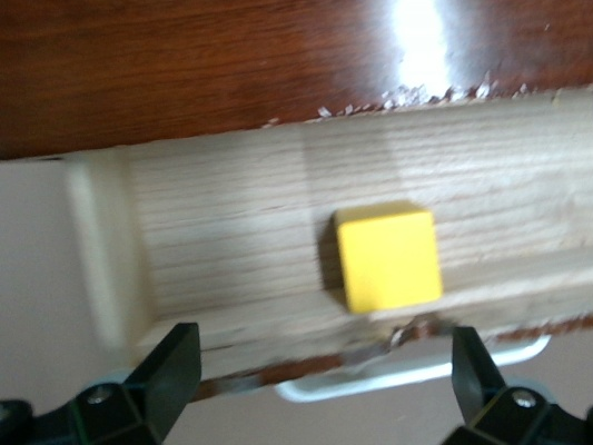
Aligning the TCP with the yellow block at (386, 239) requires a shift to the right.
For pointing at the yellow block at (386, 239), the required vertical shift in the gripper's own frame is up.
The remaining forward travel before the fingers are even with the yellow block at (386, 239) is 6.4 centimetres.
